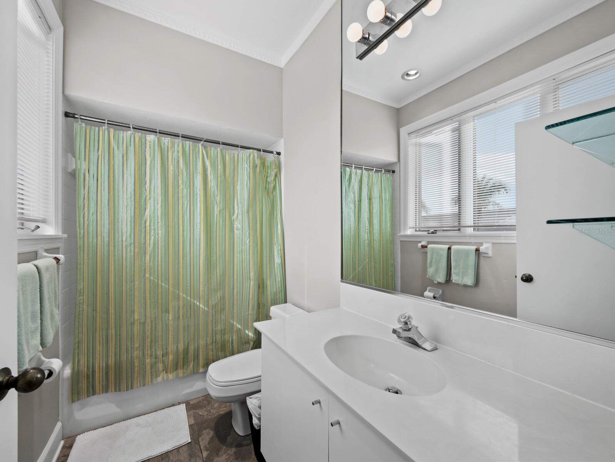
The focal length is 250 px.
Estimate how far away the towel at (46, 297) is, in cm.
107.3
